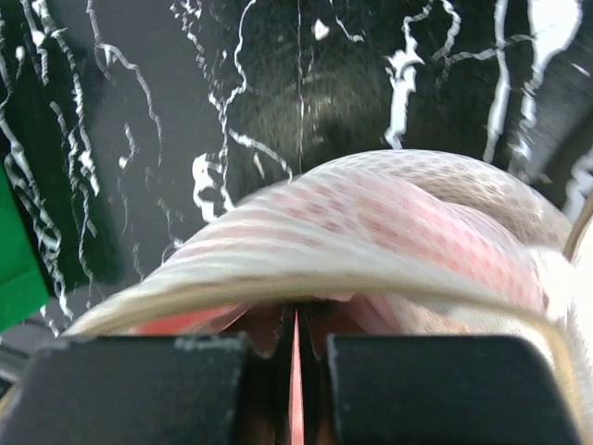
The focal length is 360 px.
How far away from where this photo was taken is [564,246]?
131 millimetres

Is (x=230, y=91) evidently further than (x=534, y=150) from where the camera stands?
Yes

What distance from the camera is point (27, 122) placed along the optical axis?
0.757 feet

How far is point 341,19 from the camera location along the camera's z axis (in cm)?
14.0

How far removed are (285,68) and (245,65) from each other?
2.0cm

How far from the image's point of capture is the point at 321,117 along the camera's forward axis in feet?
0.513

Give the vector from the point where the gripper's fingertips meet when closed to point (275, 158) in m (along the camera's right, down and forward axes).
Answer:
(-0.010, -0.052, 0.022)

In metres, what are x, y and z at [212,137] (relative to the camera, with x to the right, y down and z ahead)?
(-0.044, -0.044, 0.181)

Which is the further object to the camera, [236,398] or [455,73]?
[455,73]

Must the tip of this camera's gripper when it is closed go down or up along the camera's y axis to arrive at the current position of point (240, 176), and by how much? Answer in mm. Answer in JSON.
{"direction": "up", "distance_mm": 44}

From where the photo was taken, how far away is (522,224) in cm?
13.0

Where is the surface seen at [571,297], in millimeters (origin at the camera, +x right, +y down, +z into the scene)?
(98, 26, 130)

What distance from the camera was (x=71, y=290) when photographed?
278 mm

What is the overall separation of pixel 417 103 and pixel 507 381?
0.419 feet

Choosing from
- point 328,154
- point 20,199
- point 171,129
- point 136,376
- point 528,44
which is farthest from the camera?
point 20,199

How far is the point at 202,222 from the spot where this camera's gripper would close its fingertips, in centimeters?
7.8

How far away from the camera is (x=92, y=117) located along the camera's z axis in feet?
0.681

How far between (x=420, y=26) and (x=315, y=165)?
2.66 inches

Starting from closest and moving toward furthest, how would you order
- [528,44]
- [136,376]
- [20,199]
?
[136,376] → [528,44] → [20,199]

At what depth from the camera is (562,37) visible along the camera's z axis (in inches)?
4.59

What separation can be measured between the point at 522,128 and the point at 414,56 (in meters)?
0.047

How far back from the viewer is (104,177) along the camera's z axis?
0.221 meters

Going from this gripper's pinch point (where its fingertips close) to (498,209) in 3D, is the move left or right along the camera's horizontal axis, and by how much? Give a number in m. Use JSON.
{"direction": "right", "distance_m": 0.074}

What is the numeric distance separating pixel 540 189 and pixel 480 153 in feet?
0.083

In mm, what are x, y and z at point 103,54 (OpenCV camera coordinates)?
(-104, -91, 189)

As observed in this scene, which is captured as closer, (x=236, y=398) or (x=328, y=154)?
(x=236, y=398)

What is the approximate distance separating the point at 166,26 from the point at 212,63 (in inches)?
1.16
